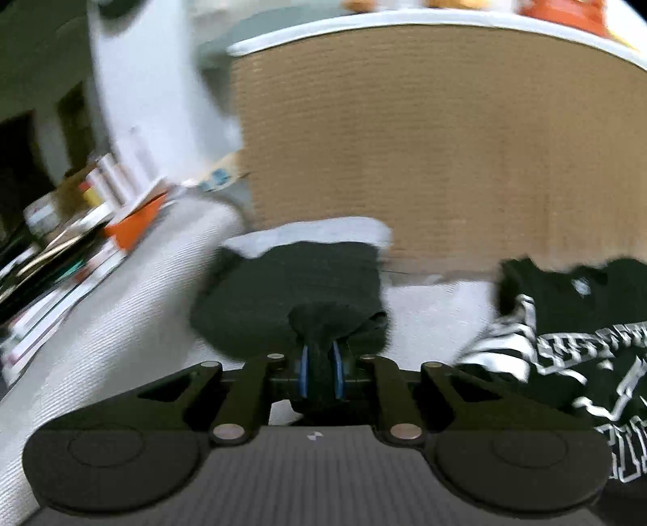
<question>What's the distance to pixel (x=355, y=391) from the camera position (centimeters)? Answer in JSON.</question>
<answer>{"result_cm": 9.3}</answer>
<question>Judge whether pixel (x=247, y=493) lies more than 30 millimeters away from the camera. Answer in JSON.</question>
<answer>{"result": true}</answer>
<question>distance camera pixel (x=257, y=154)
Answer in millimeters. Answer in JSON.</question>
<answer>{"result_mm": 447}</answer>
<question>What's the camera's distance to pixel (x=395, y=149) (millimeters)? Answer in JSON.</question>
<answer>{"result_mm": 407}</answer>
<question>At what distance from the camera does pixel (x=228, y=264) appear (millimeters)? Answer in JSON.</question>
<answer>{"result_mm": 375}</answer>
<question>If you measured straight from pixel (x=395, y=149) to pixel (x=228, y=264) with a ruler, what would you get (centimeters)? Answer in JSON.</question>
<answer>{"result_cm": 28.9}</answer>
